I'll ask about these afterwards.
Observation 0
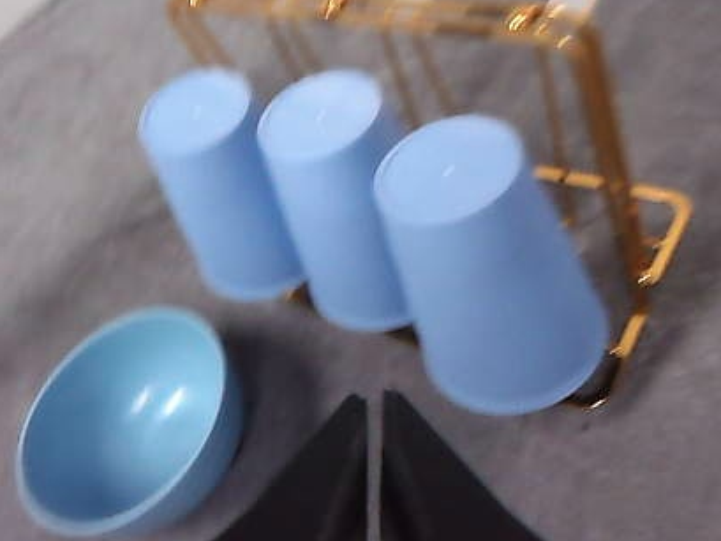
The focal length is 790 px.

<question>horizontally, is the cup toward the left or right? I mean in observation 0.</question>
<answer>Right</answer>
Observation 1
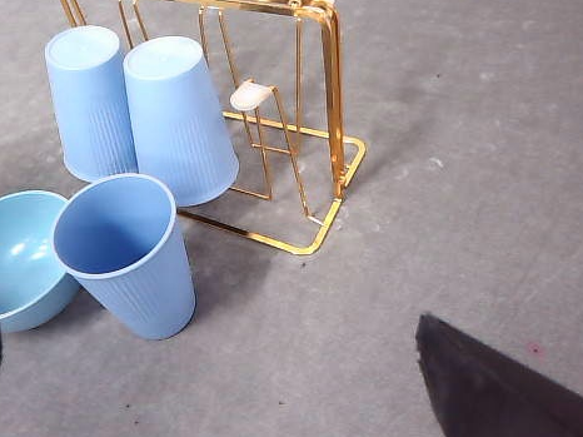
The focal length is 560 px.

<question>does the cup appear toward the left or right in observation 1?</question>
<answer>Left</answer>
